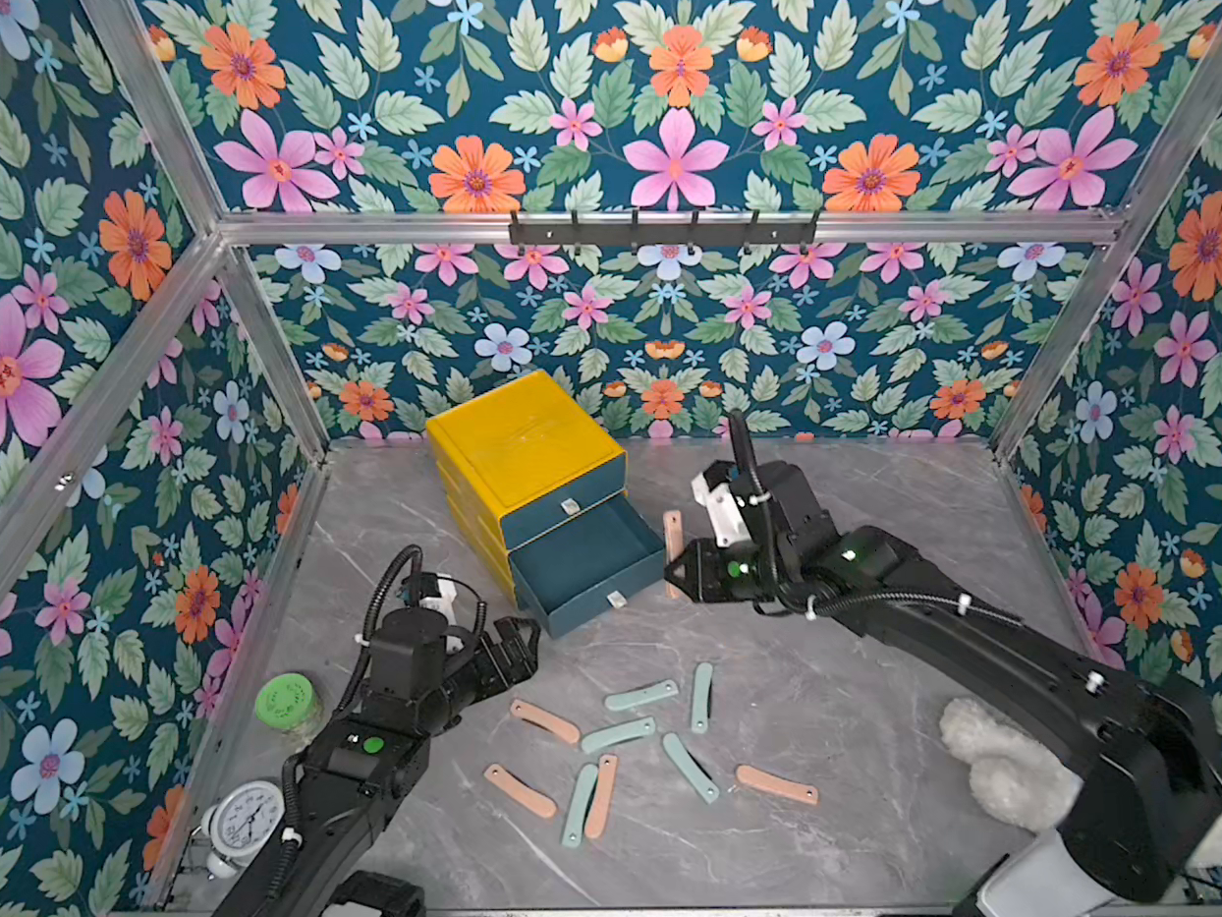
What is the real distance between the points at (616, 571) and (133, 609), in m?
0.569
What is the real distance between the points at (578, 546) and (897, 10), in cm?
69.8
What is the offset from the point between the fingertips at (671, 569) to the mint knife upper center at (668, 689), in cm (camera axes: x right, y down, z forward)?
0.4, 16.7, 12.3
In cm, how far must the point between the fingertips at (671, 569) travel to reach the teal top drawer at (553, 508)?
17.2
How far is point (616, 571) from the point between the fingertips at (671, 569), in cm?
9.6
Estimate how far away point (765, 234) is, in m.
0.933
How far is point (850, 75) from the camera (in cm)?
81.6
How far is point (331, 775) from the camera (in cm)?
55.7
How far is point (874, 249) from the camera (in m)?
0.995
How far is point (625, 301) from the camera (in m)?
1.055
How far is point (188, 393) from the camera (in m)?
0.931
